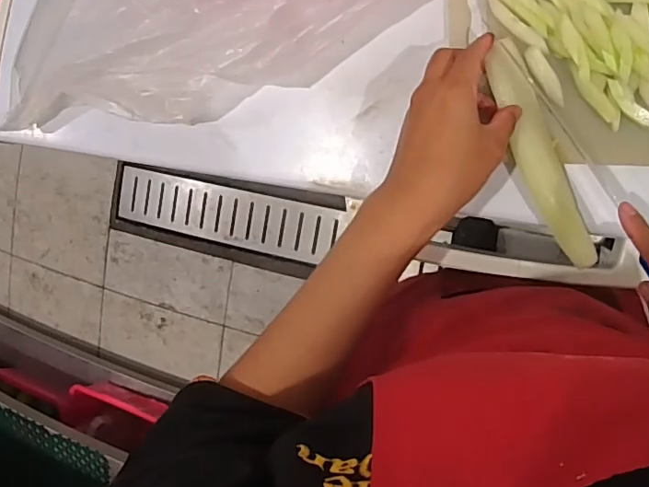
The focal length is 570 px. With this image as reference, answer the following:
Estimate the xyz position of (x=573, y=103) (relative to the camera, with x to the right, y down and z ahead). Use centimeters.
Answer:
(18.7, -10.4, 39.0)

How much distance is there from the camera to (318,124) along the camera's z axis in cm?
44.5

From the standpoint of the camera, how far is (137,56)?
1.367 ft

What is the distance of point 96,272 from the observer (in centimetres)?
161.5

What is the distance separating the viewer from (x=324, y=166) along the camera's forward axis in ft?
1.486

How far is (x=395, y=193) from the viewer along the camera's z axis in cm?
34.9

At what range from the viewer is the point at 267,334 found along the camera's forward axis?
15.39 inches

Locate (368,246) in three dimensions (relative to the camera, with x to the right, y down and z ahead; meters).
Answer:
(0.027, 0.002, 0.349)

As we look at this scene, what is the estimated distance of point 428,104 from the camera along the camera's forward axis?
1.150ft

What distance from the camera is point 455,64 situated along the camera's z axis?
1.190 ft

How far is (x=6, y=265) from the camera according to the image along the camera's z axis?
1710mm
